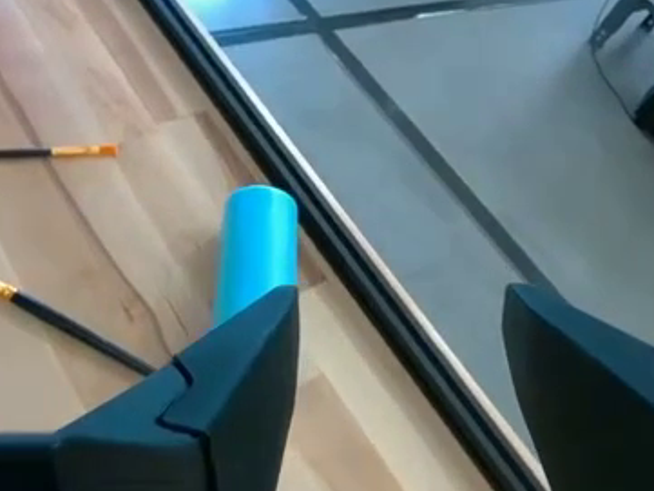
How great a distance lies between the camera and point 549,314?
90 millimetres

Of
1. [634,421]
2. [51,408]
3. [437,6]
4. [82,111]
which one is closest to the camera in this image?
[634,421]

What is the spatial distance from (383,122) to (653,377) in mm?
1838

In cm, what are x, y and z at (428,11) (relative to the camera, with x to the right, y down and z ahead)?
(41.3, -94.9, 232.6)

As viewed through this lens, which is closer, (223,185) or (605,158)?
(223,185)

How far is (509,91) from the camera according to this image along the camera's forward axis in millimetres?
2195

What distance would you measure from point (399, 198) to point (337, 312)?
130.6cm

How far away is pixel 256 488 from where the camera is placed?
8.0cm

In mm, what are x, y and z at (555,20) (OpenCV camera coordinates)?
(1068, -1050, 2643)

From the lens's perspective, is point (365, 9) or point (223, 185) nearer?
point (223, 185)

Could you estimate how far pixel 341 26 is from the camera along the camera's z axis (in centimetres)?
207.4

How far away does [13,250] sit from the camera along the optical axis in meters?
0.363

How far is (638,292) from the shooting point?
1806 millimetres

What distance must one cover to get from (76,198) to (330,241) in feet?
0.564

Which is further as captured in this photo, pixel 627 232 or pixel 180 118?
pixel 627 232

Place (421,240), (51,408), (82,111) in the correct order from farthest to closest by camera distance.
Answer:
(421,240), (82,111), (51,408)

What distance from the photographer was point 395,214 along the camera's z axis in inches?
64.98

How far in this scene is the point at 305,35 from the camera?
77.89 inches

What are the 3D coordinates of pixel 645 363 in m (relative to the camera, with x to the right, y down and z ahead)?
(0.040, 0.015, 0.072)

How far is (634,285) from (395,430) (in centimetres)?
171.2

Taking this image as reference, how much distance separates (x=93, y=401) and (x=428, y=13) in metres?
2.295

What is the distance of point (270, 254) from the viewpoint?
0.364 meters

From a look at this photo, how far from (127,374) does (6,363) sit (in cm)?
6.2
